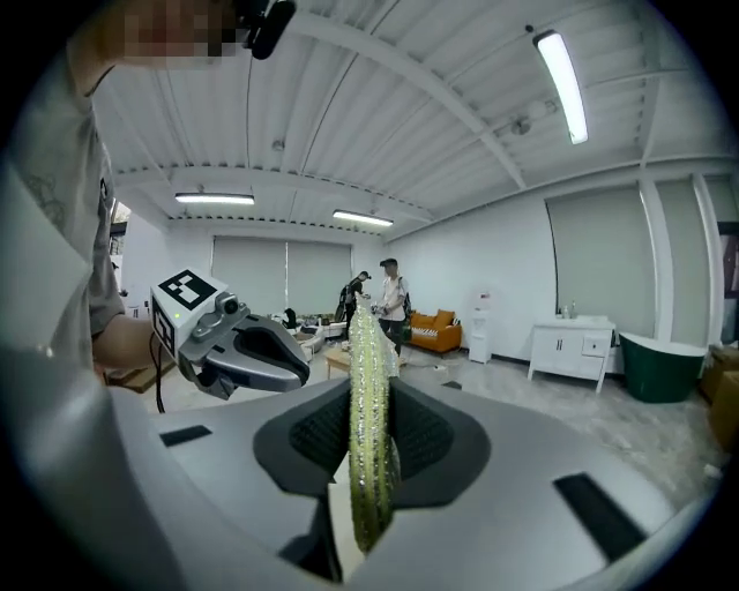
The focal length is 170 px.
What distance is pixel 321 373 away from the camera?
2650 mm

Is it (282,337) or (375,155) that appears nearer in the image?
(282,337)

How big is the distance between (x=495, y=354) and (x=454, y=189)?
116.88 inches

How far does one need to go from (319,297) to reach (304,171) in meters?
3.13

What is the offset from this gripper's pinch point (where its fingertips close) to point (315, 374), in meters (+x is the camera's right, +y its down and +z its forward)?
(-0.934, 1.257, 2.492)

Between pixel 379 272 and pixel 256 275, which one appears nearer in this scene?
pixel 256 275

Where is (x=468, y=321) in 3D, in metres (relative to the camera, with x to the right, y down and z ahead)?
(1.823, 0.544, 3.136)

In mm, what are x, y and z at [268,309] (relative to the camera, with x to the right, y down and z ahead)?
(-2606, 407, 3927)

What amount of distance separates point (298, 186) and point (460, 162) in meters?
2.25

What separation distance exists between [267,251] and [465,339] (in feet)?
16.06

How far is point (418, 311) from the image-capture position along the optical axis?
13.870 feet

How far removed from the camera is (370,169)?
6.979 ft

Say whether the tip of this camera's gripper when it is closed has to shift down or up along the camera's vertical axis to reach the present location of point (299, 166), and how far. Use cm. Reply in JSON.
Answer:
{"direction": "up", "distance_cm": 175.0}

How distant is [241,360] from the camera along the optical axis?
0.14 m

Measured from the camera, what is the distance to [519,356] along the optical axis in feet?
7.58

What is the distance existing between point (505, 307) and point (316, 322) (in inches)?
162.32

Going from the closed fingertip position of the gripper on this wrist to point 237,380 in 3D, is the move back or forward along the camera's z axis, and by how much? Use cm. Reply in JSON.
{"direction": "forward", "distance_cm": 2.4}

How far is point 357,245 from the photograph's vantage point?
4.84 meters

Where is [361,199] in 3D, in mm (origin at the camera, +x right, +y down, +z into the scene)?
(-200, -1554, 2670)

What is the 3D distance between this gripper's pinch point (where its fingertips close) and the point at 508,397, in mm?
2399

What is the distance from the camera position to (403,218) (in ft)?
12.86

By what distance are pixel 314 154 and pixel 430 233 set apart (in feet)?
9.55

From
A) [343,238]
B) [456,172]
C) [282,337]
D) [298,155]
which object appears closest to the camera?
[282,337]

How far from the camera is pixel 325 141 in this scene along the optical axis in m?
1.55

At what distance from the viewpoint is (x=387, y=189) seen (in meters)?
2.67

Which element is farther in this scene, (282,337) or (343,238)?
(343,238)

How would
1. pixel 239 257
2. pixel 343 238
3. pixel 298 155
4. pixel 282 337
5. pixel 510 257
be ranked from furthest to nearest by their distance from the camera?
1. pixel 343 238
2. pixel 239 257
3. pixel 510 257
4. pixel 298 155
5. pixel 282 337
